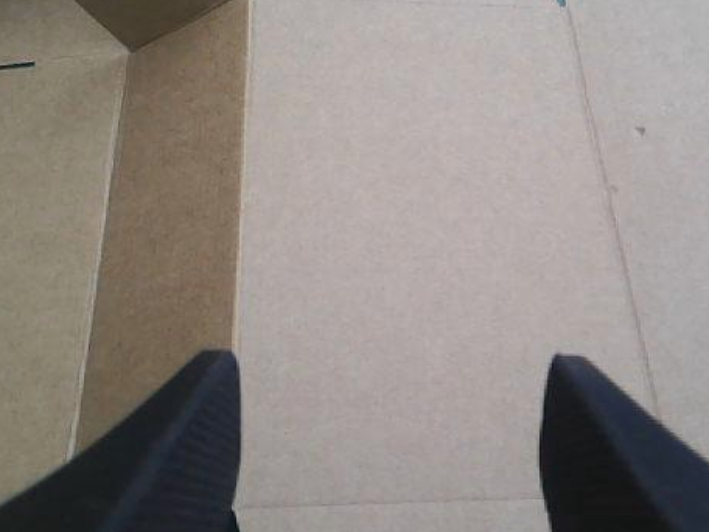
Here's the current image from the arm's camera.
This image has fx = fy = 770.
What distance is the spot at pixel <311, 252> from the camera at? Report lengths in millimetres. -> 362 millimeters
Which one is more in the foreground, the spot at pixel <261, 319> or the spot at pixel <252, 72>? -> The spot at pixel <261, 319>
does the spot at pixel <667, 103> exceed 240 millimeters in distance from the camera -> Yes
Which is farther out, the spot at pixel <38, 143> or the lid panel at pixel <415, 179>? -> The spot at pixel <38, 143>
